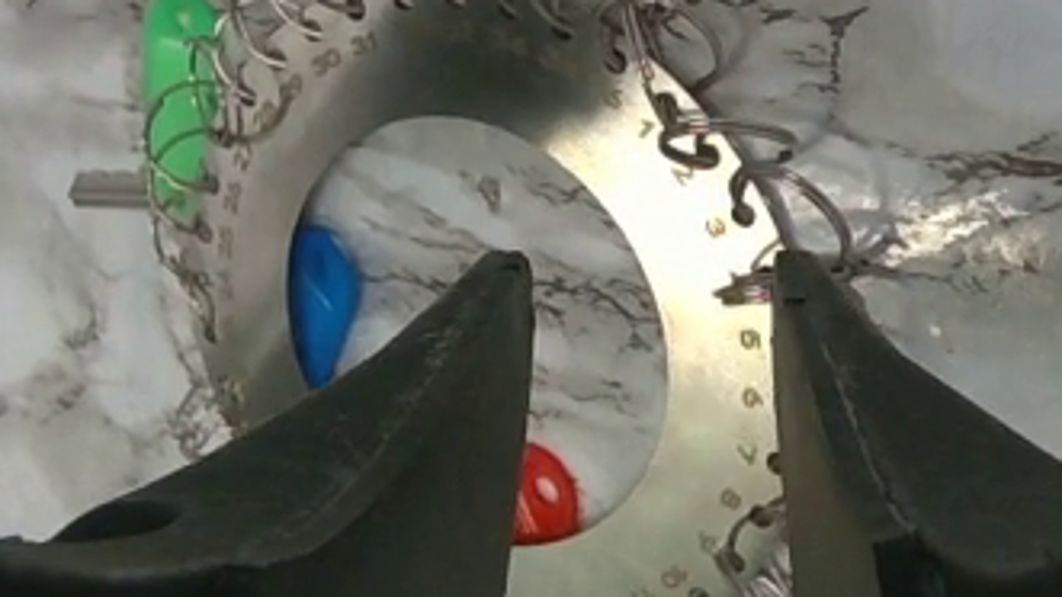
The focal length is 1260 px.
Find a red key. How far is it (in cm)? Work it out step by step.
Location: (550, 515)
Edge pixels: (547, 450), (547, 540)
Size in the image = 540 - 450 = 90 px
Physical size ≈ 1.8 cm
Distance = focal length × physical size / size in the image = 1260 × 1.8 / 90 = 25.2 cm
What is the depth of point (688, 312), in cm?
22.2
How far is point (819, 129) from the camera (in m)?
0.206
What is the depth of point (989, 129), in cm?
19.3
